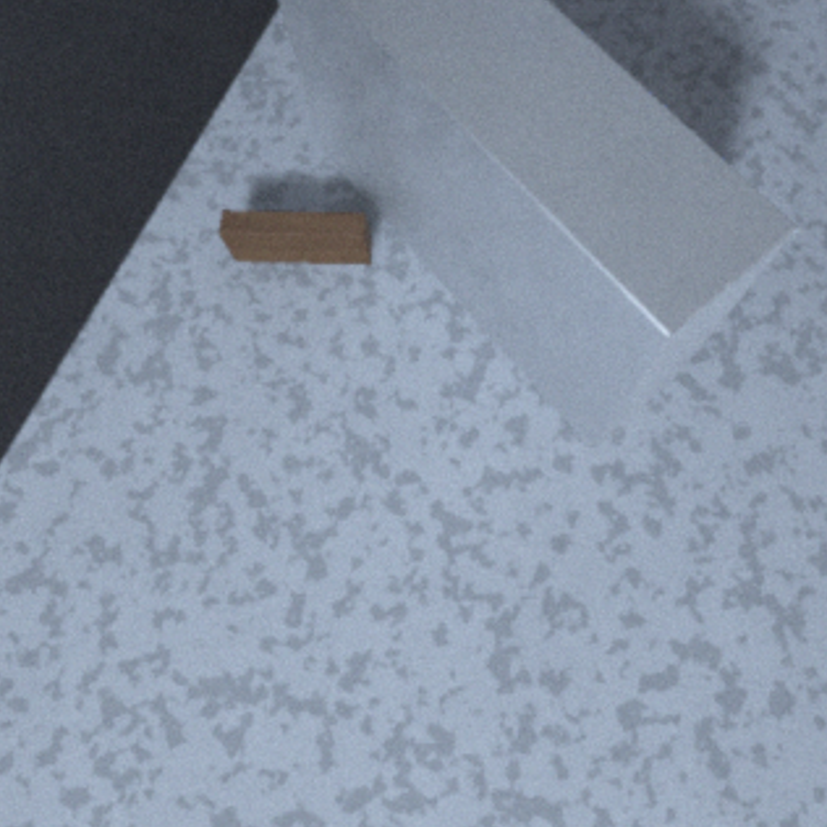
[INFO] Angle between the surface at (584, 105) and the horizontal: 0 deg
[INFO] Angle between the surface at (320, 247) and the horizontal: 88 deg
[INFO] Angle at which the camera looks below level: 75 deg
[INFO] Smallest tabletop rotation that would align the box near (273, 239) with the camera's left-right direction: 3 deg
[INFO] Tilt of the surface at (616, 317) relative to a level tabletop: 90 deg
